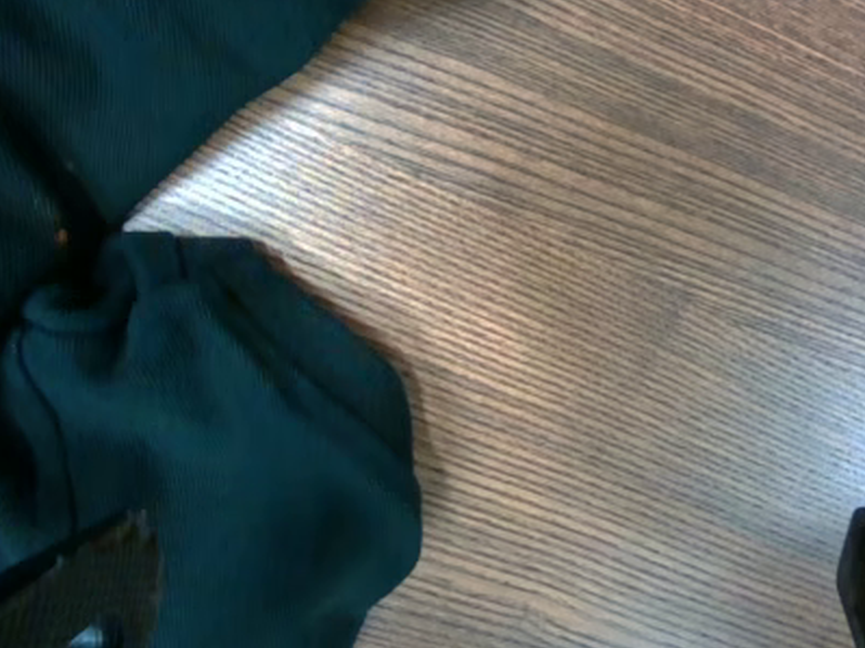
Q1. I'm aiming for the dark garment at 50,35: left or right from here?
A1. Left.

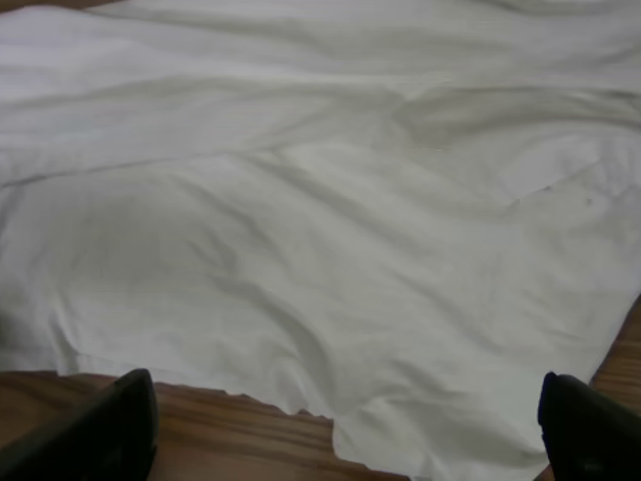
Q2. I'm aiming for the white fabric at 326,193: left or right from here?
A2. Left.

